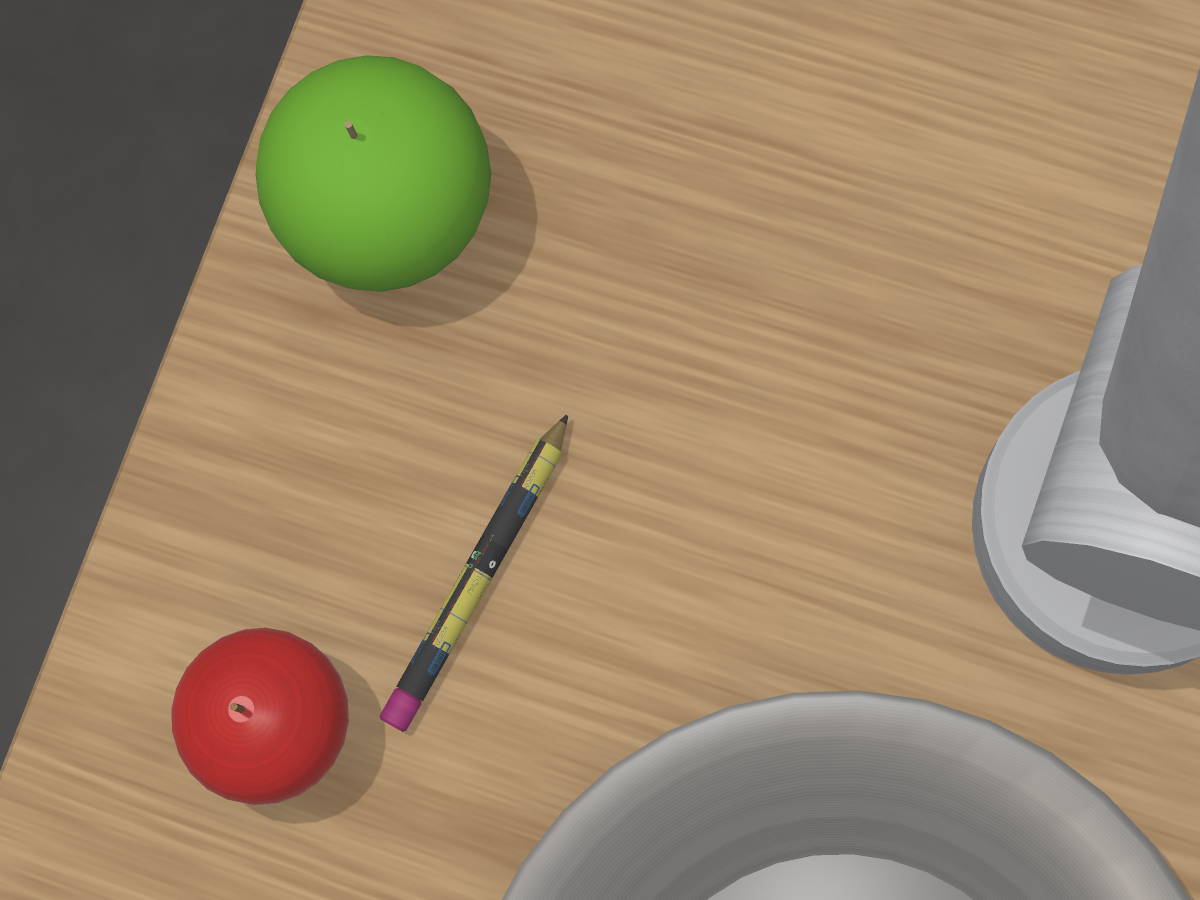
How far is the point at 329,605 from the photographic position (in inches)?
28.23

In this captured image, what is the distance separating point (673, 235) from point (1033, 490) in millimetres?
164

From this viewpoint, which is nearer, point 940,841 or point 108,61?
point 940,841

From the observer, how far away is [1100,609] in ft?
2.18

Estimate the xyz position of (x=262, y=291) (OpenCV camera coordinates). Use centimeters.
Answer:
(-12.5, -5.9, 74.4)

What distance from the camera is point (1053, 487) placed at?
22.60 inches

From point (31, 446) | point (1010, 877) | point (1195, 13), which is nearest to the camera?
point (1010, 877)

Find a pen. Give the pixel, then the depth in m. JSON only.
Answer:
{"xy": [474, 578], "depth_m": 0.705}

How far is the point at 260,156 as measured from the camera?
69.4cm

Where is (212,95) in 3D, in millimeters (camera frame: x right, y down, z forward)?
(-338, -309, 1746)

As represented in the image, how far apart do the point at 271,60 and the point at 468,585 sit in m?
1.14

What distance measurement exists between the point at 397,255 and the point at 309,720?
0.525 feet

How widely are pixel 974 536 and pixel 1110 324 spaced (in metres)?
0.14

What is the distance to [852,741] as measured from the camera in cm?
68.1

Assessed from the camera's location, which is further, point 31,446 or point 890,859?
point 31,446

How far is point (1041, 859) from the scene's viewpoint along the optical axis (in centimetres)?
67.1

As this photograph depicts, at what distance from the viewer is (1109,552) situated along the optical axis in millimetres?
549

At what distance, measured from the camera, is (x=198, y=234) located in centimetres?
172.0
